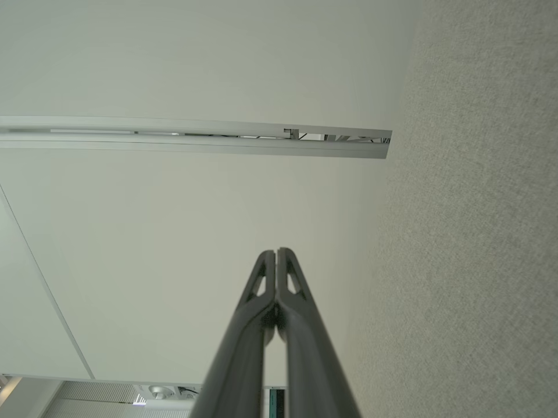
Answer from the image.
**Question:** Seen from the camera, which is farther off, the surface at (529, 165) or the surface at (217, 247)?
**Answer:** the surface at (217, 247)

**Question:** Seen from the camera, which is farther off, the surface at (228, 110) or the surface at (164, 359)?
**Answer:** the surface at (164, 359)

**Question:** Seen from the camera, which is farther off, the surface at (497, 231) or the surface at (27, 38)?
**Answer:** the surface at (27, 38)

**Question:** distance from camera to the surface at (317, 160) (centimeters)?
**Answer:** 69 centimeters

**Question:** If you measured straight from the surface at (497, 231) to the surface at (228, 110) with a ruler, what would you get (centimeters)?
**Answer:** 58 centimeters

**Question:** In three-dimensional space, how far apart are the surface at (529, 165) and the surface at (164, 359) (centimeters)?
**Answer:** 116 centimeters

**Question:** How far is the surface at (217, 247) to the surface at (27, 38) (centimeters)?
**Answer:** 63 centimeters

